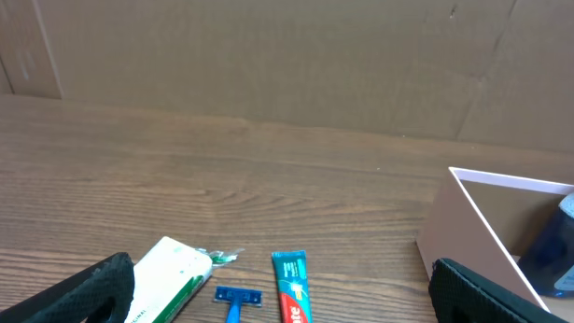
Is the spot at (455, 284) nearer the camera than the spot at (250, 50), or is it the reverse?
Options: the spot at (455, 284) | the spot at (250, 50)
the spot at (455, 284)
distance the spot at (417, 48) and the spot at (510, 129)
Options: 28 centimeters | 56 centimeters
28 centimeters
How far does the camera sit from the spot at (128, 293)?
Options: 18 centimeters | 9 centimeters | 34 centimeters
9 centimeters
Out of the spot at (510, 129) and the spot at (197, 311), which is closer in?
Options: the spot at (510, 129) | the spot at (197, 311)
the spot at (197, 311)
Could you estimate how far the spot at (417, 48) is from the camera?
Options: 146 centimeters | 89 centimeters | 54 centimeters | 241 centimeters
54 centimeters
